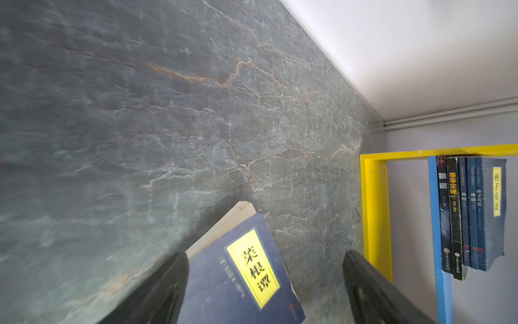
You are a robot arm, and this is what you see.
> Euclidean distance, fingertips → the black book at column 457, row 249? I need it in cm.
43.3 cm
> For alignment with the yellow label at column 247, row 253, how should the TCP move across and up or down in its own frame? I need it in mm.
14 mm left and 79 mm down
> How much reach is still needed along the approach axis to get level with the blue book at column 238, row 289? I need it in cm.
5.3 cm
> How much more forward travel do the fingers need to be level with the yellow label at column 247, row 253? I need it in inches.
2.7 in
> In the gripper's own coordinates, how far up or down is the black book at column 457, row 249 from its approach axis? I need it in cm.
19.3 cm down
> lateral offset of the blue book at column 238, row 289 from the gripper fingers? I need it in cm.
2.4 cm left
